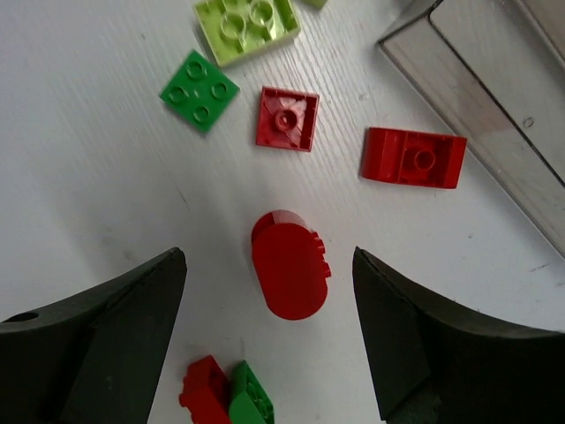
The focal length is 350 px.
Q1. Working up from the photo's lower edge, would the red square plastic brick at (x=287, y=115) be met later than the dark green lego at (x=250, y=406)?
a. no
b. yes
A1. b

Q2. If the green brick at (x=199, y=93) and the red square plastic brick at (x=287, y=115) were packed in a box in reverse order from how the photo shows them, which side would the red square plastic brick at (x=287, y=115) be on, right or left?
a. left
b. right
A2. a

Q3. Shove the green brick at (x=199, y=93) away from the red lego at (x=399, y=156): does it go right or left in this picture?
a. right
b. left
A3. b

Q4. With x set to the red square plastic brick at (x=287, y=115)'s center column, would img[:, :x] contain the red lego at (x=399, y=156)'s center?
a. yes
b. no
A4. b

